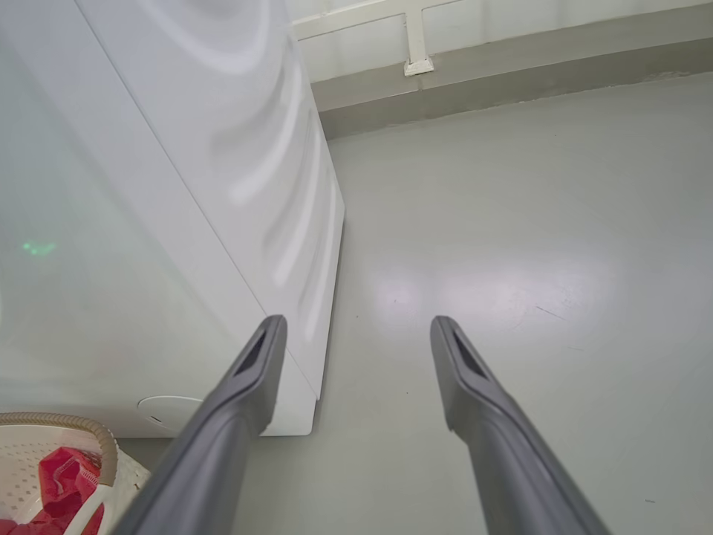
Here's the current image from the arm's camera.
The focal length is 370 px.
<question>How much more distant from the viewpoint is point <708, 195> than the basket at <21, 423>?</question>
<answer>About 210 millimeters.</answer>
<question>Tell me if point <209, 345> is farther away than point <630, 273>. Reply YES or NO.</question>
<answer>NO.</answer>
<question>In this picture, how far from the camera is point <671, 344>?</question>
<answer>About 402 millimeters.</answer>
